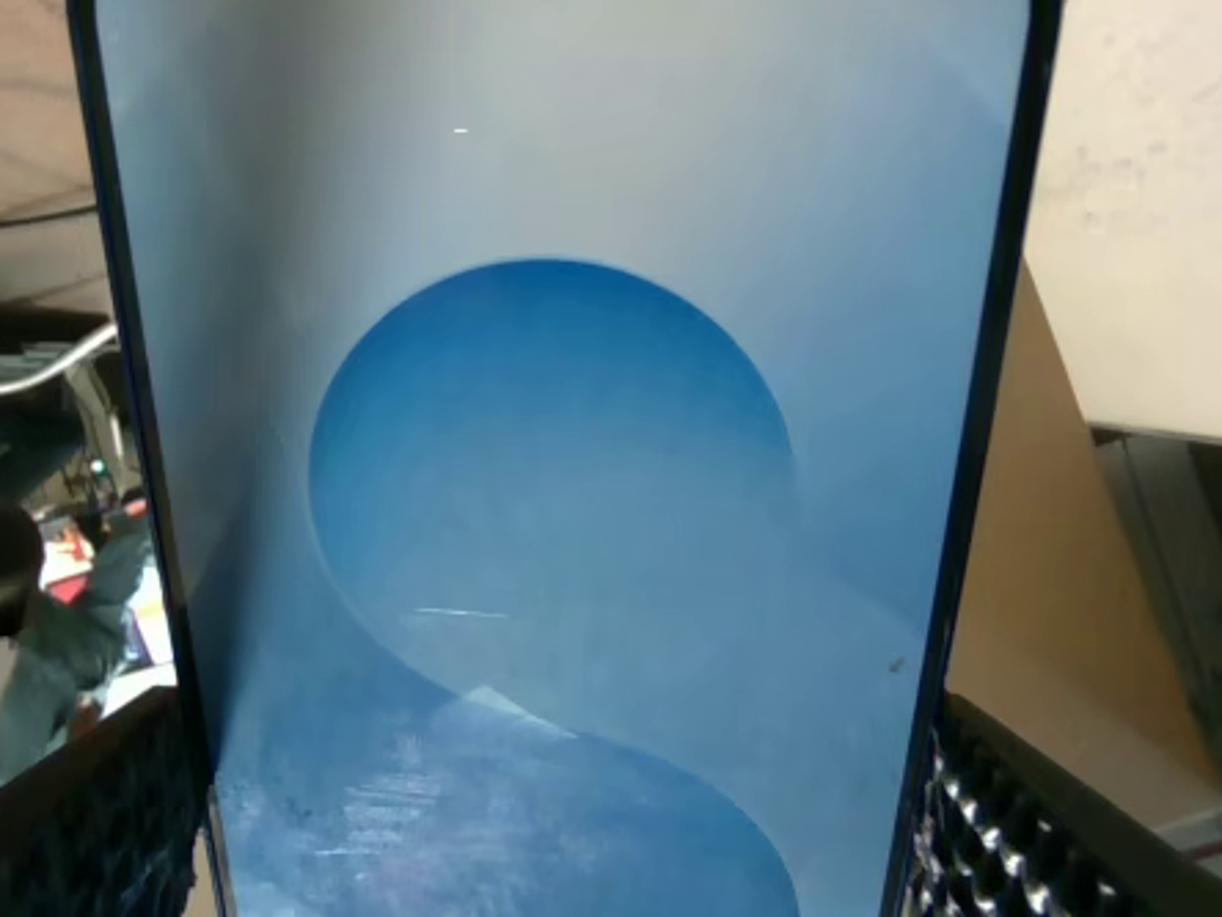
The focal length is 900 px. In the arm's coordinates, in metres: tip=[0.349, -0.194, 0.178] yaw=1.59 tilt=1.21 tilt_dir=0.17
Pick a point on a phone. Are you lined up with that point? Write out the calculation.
Phone: pixel (560, 395)
Going straight down, the gripper lands at: (556, 738)
Offset right in the picture ≈ 0.014 m
Offset up in the picture ≈ 0.015 m
Picture right, in the arm's axes = (cos(yaw), sin(yaw)) = (cos(1.59), sin(1.59)) = (-0.019, 1.000)
Picture up, in the arm's axes = (-sin(yaw), cos(yaw)) = (-1.000, -0.019)
Move = offset right × picture right + offset up × picture up = 0.014 × (-0.019, 1.000) + 0.015 × (-1.000, -0.019) = (-0.015, 0.014) m
New position = tip + move = (0.349, -0.194) + (-0.015, 0.014) = (0.334, -0.180) m
Length of the move = √((-0.015)² + 0.014²) = 0.021 m
Lined up (within 0.02 m)? 0.021 ≥ 0.02, so no
